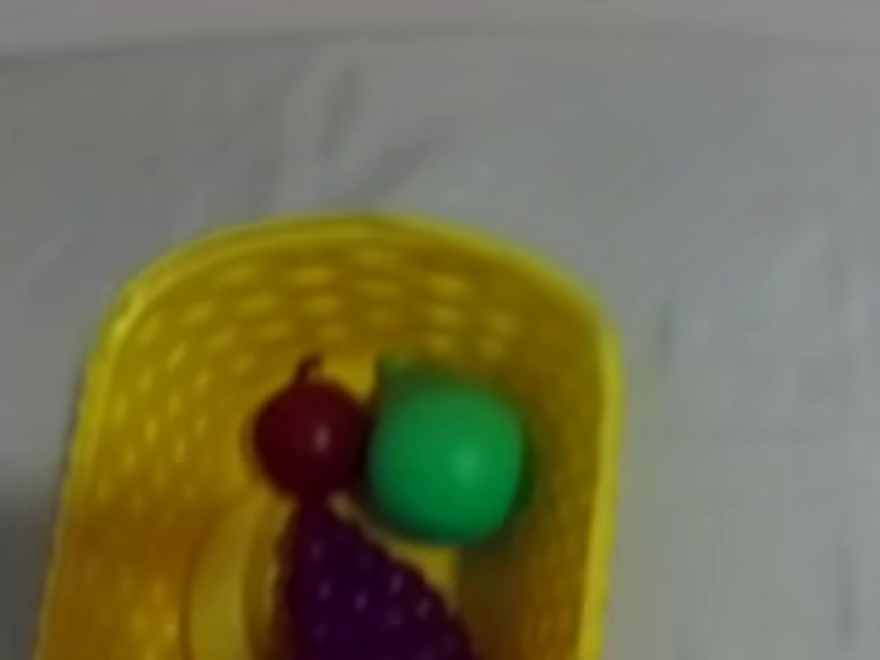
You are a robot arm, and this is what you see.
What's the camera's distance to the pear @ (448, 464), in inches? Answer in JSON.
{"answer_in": 15.0}

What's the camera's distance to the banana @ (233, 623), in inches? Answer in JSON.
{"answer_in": 15.7}

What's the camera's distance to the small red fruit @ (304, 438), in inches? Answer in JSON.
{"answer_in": 15.6}

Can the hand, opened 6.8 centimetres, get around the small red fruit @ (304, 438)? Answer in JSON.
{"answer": true}

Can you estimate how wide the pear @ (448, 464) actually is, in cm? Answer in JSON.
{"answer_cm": 6.6}

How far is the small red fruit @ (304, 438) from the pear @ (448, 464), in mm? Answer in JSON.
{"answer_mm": 62}

